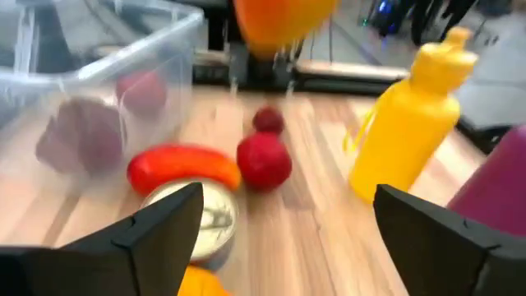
Would pushing the yellow bottle at pixel <413, 115> away from the fruit at pixel <264, 157> send it rightward in this image?
Yes.
If the image is given a quarter turn clockwise, would the fruit at pixel <264, 157> end up below or above the magenta bottle at pixel <488, 201>?
Above.
If only the right half of the picture were kept, would the magenta bottle at pixel <488, 201> be cropped out?
No.
If a horizontal line swept up the image from its bottom edge, which would it touch first, the yellow bottle at pixel <413, 115> or the magenta bottle at pixel <488, 201>?
The magenta bottle.
If you slide a sheet of paper down over the printed photo from its top edge, which of the yellow bottle at pixel <413, 115> or the magenta bottle at pixel <488, 201> gets hidden first?
The yellow bottle.
